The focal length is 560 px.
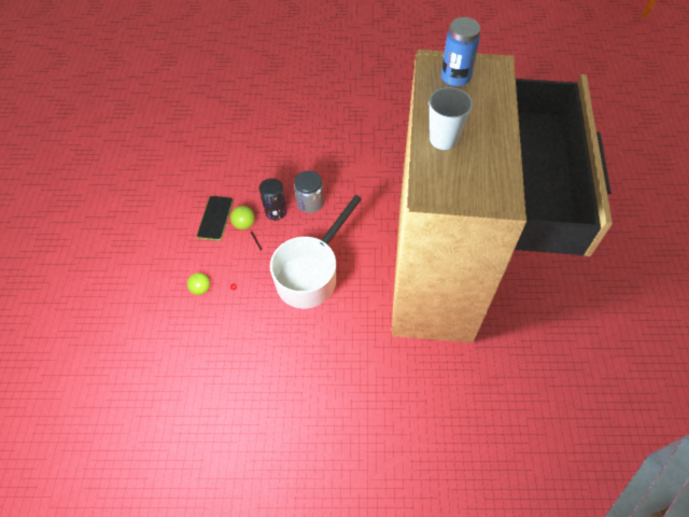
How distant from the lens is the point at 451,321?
4.434ft

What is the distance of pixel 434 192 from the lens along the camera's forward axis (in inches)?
40.07

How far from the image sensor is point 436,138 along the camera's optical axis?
3.448ft

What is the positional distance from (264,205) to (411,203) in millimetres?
701

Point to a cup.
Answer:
[444, 125]

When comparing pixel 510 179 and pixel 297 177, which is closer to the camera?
pixel 510 179

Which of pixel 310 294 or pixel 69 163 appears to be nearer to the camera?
pixel 310 294

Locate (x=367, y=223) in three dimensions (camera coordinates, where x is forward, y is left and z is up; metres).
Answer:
(1.650, -0.069, 0.103)

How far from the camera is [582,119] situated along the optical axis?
1.160 m

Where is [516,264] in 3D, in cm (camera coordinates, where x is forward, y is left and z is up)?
(156.6, -48.5, -1.6)

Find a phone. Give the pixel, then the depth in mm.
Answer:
(214, 218), 1661 mm

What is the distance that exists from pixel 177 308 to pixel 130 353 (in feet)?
0.526

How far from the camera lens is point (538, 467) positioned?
4.200 feet

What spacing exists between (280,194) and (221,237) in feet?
0.714

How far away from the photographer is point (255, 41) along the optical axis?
209.0 cm

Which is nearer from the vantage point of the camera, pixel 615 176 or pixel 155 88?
pixel 615 176

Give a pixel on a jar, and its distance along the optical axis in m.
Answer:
(461, 51), 1.081 m

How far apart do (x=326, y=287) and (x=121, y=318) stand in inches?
21.76

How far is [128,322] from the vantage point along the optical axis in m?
1.500

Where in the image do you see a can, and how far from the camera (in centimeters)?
(272,198), 156.9 centimeters

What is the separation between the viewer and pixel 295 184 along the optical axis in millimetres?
1597
